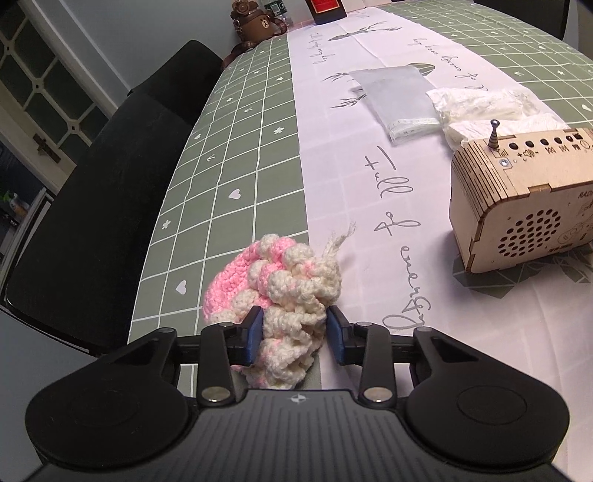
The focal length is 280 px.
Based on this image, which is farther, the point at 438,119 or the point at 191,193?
the point at 191,193

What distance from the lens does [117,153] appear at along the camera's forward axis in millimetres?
322

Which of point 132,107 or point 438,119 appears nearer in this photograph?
point 438,119

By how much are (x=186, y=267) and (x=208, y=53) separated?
746 millimetres

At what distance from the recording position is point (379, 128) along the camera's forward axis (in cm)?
24.9

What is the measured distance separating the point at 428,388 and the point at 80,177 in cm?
40.2

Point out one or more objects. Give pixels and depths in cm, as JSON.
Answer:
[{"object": "green checked cloth", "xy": [241, 148], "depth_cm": 32.5}]

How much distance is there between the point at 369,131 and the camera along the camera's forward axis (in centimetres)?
25.2

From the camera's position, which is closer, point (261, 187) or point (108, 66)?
point (261, 187)

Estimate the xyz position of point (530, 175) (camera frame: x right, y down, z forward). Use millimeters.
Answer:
(102, -32, 86)

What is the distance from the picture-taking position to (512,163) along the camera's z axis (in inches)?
3.67

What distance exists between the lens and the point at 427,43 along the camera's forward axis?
1.085ft

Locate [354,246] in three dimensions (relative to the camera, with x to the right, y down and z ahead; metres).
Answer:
(0.039, -0.001, 0.191)

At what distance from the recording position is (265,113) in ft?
1.174

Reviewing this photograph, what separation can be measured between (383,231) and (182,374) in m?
0.186

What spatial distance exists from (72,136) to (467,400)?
173.4cm

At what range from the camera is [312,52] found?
45.1 cm

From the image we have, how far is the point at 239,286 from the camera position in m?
0.180
